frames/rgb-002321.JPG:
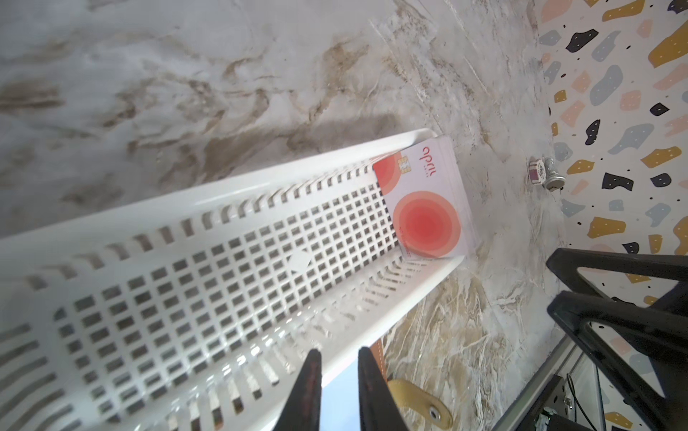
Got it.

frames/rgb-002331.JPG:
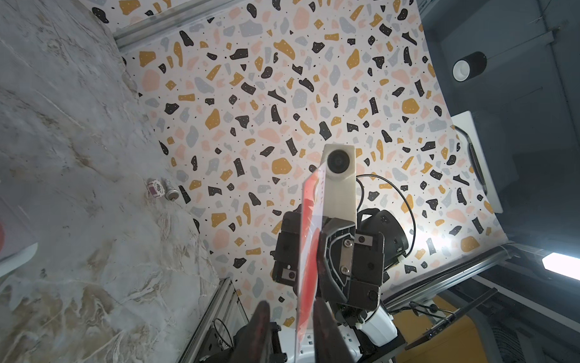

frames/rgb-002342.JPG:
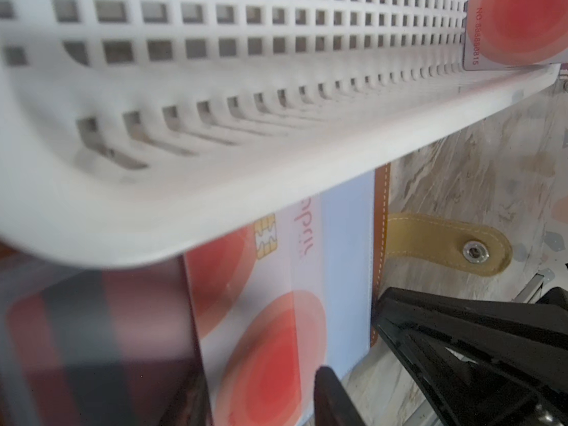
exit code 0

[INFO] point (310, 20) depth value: 11 cm
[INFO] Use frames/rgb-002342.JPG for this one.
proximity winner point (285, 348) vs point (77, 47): point (77, 47)
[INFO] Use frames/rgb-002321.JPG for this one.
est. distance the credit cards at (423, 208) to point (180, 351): 18 cm
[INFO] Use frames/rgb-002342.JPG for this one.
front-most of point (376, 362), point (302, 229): point (302, 229)
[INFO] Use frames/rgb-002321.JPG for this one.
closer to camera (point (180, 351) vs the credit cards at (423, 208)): point (180, 351)
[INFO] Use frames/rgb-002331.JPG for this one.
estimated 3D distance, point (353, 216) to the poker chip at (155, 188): 44 cm
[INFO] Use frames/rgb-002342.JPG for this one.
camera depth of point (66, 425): 7 cm
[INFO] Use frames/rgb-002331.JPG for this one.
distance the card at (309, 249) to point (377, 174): 69 cm
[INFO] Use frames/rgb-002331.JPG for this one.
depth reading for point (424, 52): 76 cm
